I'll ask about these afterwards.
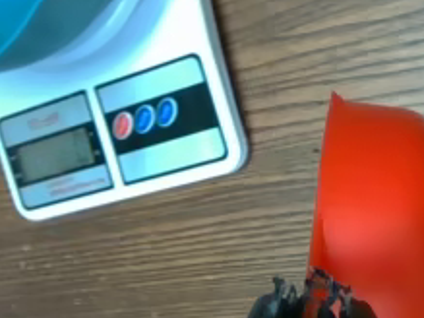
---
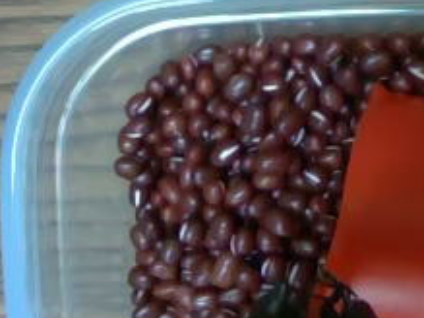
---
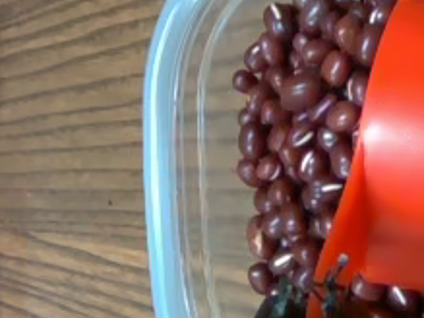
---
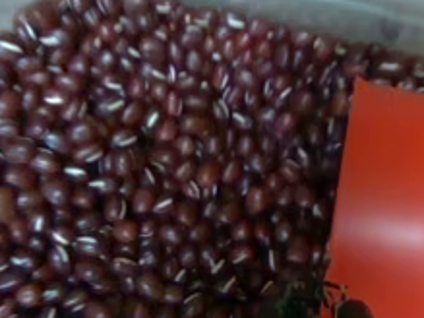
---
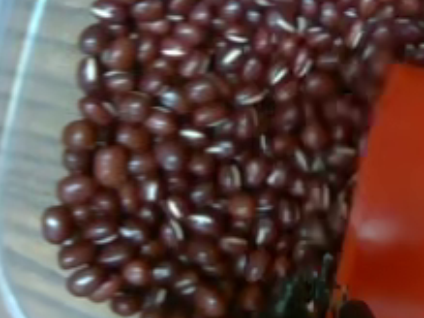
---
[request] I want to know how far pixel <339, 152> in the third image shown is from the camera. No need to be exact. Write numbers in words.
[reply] fourteen centimetres
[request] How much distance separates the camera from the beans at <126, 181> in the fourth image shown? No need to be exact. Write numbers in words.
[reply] seventeen centimetres
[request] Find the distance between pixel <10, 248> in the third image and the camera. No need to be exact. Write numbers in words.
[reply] thirty-one centimetres
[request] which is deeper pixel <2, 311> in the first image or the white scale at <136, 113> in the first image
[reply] pixel <2, 311> in the first image
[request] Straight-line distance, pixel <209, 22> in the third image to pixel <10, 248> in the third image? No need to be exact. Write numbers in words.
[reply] twenty-one centimetres
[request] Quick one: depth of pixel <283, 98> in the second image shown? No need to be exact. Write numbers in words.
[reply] sixteen centimetres
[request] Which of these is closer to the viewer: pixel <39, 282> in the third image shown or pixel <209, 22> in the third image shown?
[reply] pixel <209, 22> in the third image shown
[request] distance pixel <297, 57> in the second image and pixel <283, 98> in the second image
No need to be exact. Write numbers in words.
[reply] one centimetre
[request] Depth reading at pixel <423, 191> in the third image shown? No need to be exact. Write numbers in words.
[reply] eleven centimetres
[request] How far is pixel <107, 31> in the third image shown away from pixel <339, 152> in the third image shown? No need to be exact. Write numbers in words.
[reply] fourteen centimetres
